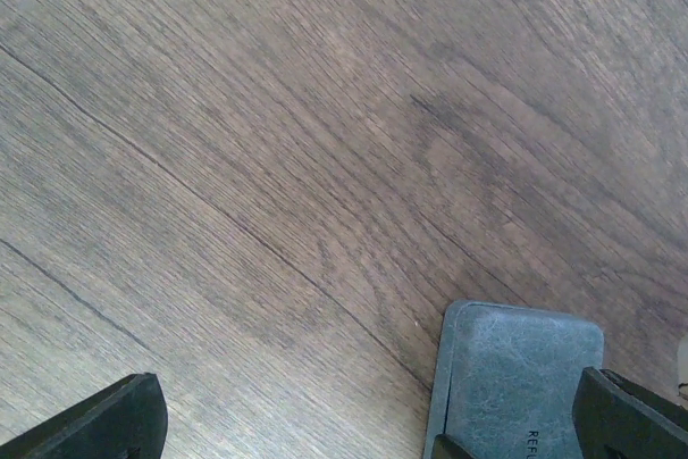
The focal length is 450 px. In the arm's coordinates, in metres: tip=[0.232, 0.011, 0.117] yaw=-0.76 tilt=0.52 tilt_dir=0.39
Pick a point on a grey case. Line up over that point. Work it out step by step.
Grey case: at (511, 362)
Where the gripper would land: (315, 322)
Error right in the picture ≈ 0.078 m
Error up in the picture ≈ -0.015 m
Picture right, in the arm's axes = (cos(yaw), sin(yaw)) = (cos(-0.76), sin(-0.76)) = (0.725, -0.689)
Picture up, in the arm's axes = (-sin(yaw), cos(yaw)) = (0.689, 0.725)
Move = error right * picture right + error up * picture up = 0.078 * (0.725, -0.689) + (-0.015) * (0.689, 0.725) = (0.046, -0.065) m
Target = tip + move = (0.232, 0.011) + (0.046, -0.065) = (0.278, -0.054) m
Length of the move = sqrt(0.046^2 + (-0.065)^2) = 0.080 m
Lined up before the move (within 0.02 m)? 0.080 >= 0.02, so no
